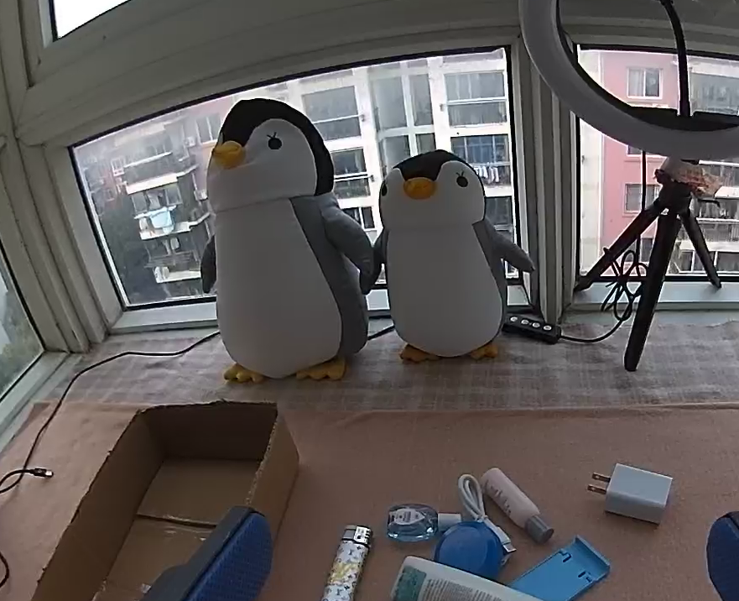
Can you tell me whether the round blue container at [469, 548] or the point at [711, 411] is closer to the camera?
the round blue container at [469, 548]

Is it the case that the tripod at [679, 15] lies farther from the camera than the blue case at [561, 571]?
yep

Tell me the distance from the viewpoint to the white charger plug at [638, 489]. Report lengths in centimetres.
31.8 cm

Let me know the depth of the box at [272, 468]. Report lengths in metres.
0.388 m

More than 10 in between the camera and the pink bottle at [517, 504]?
yep

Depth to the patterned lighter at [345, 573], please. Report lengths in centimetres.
33.2 cm

